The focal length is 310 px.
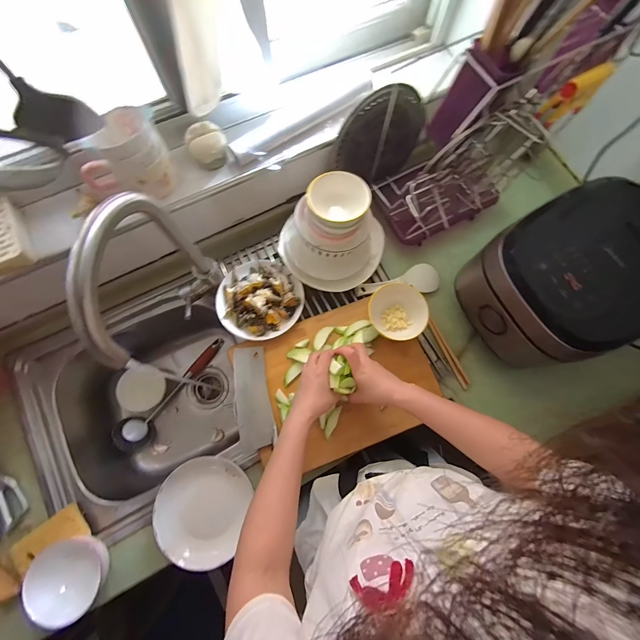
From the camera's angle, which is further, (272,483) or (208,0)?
(272,483)

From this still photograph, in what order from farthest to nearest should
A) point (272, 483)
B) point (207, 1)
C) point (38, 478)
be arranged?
point (38, 478) > point (272, 483) > point (207, 1)

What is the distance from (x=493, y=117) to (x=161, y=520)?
78.9 centimetres

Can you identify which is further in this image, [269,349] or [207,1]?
[269,349]

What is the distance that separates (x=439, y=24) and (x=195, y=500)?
104.7 centimetres

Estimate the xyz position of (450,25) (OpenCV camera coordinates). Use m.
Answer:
(0.263, -0.596, 0.622)

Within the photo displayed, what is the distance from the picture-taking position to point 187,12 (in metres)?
0.322

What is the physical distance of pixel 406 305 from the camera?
0.612 metres

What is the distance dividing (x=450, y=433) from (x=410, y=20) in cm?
80.9

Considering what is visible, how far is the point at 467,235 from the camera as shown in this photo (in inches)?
28.99

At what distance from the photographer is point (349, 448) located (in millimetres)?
617

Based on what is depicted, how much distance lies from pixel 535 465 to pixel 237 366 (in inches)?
19.61

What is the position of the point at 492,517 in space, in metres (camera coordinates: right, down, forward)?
(0.155, 0.178, 0.277)

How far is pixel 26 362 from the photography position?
0.641m

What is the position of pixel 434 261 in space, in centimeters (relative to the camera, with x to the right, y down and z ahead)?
(26.9, -13.6, 72.0)

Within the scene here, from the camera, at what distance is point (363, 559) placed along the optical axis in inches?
11.20

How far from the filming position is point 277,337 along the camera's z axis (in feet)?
2.126

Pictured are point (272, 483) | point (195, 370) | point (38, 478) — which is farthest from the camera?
point (195, 370)

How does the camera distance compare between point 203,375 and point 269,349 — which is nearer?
point 269,349

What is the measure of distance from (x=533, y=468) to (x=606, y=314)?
10.26 inches

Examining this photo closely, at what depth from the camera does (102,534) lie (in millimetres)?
545

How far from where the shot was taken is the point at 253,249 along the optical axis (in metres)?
0.710

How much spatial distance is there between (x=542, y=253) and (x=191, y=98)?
0.561 meters
